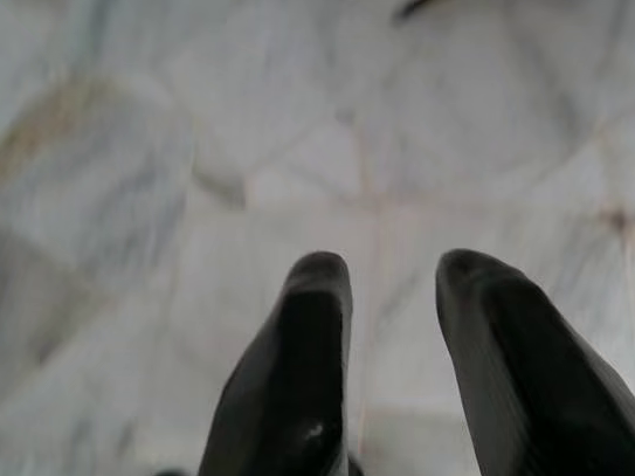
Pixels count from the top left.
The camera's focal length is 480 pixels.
- Need depth of the spot at x=92, y=75 from the camera. Report lengths in metres. Return JSON.
- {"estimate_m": 0.95}
- Guess how far the spot at x=481, y=56 is from the lens. Report lengths in metres. Return JSON.
- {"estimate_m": 0.85}
- how far apart the spot at x=371, y=88 and the spot at x=138, y=91
Report lengths in metres. Return JSON.
- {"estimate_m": 0.44}
- How far away does the spot at x=632, y=91 sit from the point where this was shot in metres? Return JSON.
- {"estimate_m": 0.80}
- What's the camera's distance to the spot at x=138, y=91 in metres? Return JSON.
- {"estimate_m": 0.92}
